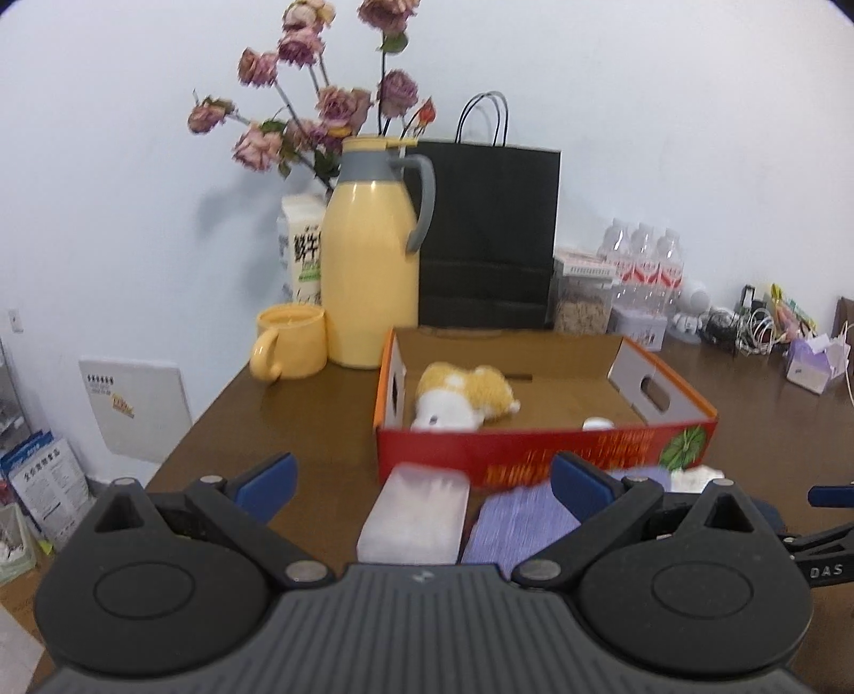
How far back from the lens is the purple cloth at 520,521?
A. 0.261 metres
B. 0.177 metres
A

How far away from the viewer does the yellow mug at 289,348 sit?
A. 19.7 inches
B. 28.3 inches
A

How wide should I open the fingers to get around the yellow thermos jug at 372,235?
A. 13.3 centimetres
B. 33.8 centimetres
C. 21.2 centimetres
A

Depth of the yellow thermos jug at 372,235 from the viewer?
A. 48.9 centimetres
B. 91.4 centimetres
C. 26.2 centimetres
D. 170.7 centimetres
A

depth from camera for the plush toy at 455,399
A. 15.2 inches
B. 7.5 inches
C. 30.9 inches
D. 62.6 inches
A

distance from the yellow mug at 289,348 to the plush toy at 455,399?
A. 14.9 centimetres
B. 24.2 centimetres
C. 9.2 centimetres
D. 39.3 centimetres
B

